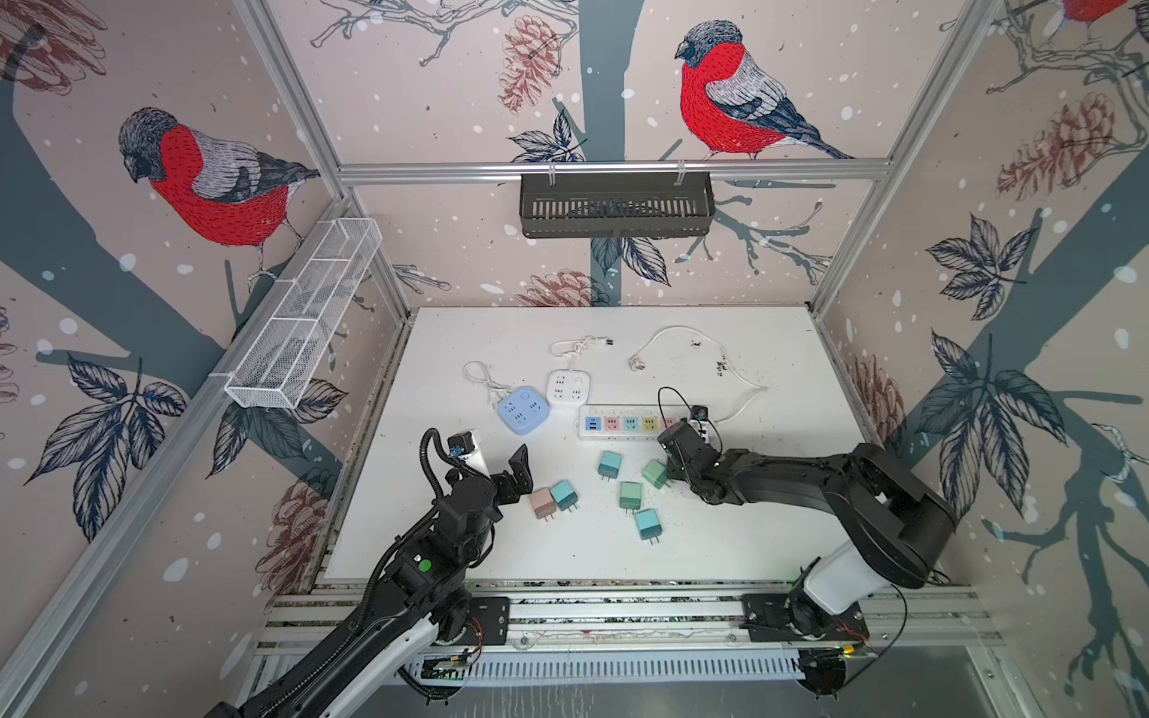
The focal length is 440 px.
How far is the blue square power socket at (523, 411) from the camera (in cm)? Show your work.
Endpoints: (507, 427), (539, 395)
True span ≈ 10.4 cm
Span in the image = √((539 − 507)² + (427 − 395)²) = 45 px
Distance = focal length × true span / span in the image = 440 × 10.4 / 45 = 101.7 cm
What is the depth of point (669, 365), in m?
1.105
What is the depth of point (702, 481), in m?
0.703
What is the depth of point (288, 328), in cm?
76.9
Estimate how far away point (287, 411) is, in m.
0.826
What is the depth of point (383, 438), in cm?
98.8
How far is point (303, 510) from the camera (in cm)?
85.7
